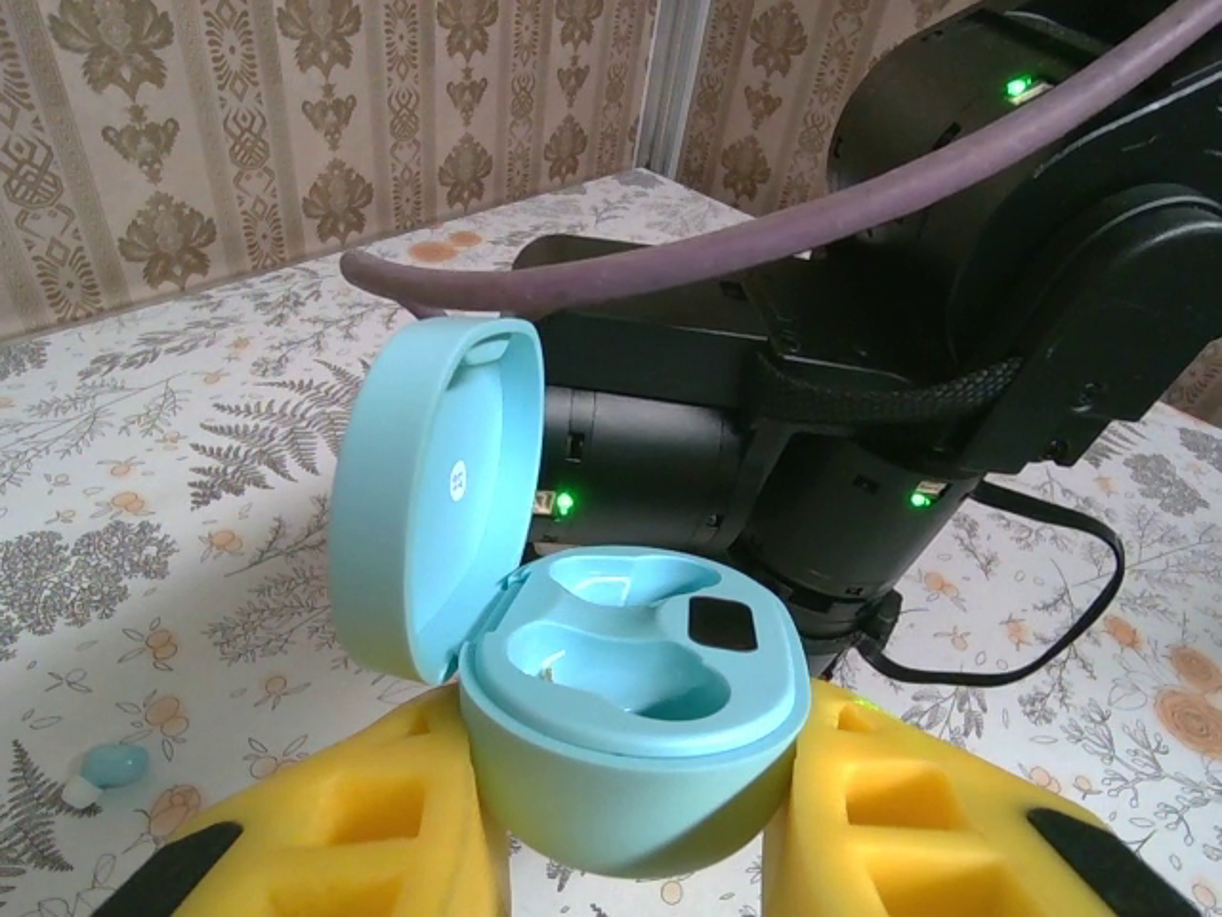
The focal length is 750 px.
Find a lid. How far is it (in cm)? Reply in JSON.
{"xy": [396, 535], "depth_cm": 6.4}
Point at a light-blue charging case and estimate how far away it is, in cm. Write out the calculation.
Position in the image: (634, 744)
Edges: (357, 398), (751, 837)
Size in the image = sqrt((751 - 357)**2 + (837 - 398)**2) = 590 px
True size ~ 5.7 cm
Depth = focal length * true size / size in the image = 750 * 5.7 / 590 = 7.2 cm
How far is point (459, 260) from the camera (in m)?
0.632
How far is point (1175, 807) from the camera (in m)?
0.338
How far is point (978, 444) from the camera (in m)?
0.149
